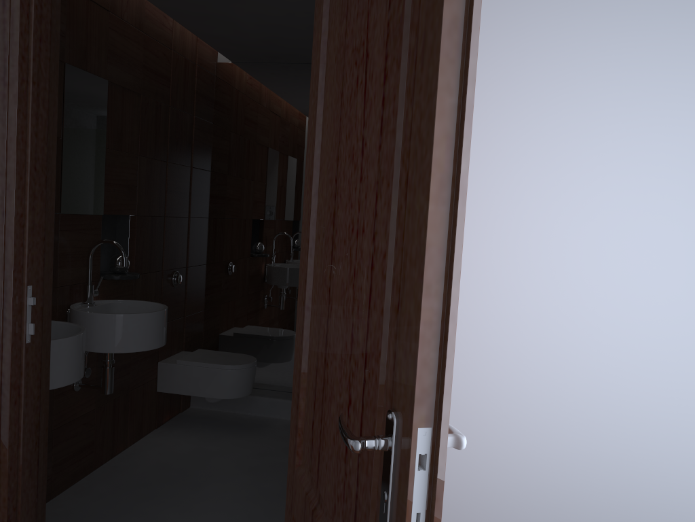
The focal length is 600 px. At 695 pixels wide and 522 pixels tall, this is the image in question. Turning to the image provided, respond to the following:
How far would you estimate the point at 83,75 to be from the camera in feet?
8.75

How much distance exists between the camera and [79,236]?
2.73m

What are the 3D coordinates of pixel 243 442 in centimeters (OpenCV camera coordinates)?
(-60, 105, 349)

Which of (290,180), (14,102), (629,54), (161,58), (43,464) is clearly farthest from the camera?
(290,180)

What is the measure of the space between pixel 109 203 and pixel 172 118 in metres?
0.79

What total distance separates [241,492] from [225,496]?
0.27ft

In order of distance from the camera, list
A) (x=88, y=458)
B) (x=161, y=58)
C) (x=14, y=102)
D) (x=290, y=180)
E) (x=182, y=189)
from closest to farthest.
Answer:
(x=14, y=102) → (x=88, y=458) → (x=161, y=58) → (x=182, y=189) → (x=290, y=180)

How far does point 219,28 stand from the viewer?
10.8ft

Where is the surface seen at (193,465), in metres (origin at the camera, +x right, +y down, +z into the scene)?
(-0.80, 1.06, 3.13)

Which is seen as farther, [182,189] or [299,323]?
[182,189]

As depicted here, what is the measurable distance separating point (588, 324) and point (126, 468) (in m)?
2.61

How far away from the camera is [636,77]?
1168 mm

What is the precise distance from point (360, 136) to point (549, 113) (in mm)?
526

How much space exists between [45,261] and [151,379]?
2136mm

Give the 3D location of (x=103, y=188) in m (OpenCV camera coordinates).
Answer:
(-1.17, -0.35, 2.88)

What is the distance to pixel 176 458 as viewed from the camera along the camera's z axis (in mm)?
3208

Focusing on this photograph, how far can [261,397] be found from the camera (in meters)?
3.96

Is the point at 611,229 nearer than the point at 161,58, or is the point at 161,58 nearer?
the point at 611,229

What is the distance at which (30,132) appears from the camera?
139 cm

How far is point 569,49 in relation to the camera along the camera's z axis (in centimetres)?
119

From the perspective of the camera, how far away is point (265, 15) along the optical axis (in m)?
3.04

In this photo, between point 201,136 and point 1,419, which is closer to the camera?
point 1,419

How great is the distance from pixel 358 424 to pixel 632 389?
682 mm
